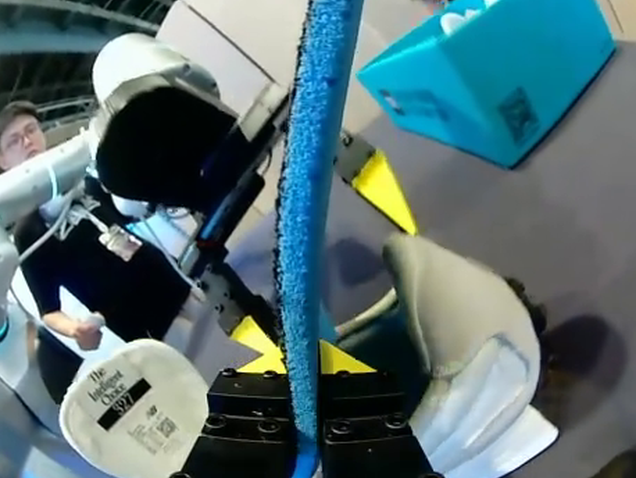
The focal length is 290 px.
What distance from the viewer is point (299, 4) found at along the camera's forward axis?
47.97 inches

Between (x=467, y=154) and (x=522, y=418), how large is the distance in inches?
11.80

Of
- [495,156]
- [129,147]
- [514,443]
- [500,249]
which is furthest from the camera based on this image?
[495,156]

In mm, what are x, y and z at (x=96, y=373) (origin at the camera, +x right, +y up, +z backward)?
(-102, -63, -96)

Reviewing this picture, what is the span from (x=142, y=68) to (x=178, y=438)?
0.870 feet

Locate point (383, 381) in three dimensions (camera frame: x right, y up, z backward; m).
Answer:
(0.020, -0.043, -0.080)

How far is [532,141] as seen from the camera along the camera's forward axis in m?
0.221

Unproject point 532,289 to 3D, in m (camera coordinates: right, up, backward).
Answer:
(0.140, -0.033, -0.152)

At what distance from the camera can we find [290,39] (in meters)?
1.286

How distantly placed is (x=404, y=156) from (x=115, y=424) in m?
0.469

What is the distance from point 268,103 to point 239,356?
1.128ft

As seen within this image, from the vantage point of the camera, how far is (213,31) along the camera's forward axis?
1.194 metres

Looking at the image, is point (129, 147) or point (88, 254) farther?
point (88, 254)

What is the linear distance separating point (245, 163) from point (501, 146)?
23.1 centimetres

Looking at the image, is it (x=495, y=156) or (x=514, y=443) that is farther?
(x=495, y=156)

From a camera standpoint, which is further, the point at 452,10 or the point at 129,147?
the point at 452,10

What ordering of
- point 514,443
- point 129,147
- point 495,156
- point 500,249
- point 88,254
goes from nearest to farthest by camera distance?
1. point 514,443
2. point 129,147
3. point 500,249
4. point 495,156
5. point 88,254

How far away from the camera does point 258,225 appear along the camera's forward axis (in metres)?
0.835

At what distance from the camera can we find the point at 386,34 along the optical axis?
1363mm

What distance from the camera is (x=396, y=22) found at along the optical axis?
130.8 cm

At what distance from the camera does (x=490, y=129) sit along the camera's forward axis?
22.2cm

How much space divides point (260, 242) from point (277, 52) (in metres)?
1.159

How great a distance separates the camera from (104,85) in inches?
7.65
